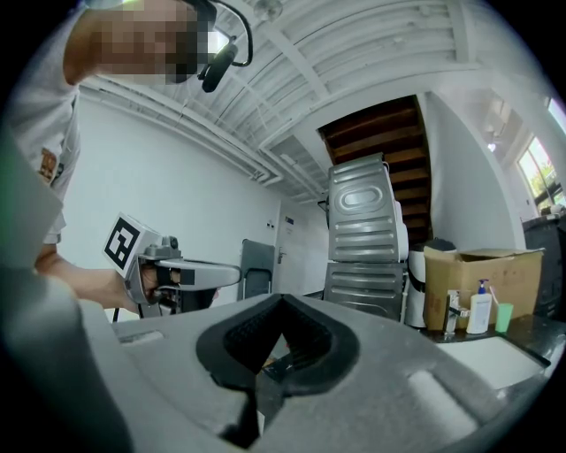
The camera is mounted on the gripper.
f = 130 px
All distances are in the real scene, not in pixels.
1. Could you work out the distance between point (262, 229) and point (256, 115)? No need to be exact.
6 ft
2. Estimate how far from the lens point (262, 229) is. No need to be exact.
8 ft
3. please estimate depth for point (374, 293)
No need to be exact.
2 ft
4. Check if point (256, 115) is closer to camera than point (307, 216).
yep
